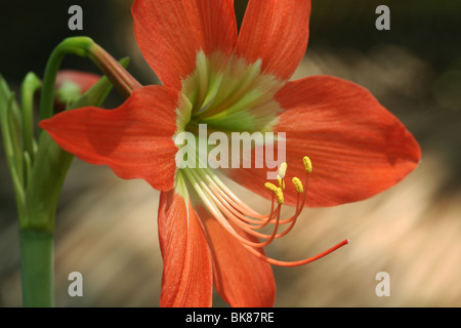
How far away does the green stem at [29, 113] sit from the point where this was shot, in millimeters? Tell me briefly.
It's 423 mm away.
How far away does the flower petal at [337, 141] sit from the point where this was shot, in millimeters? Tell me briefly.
It's 406 mm away.
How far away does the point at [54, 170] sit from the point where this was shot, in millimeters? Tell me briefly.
It's 402 mm away.
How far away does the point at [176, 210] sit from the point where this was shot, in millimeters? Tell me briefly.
It's 374 mm away.
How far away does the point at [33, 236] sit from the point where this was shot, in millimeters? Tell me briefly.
It's 409 mm away.
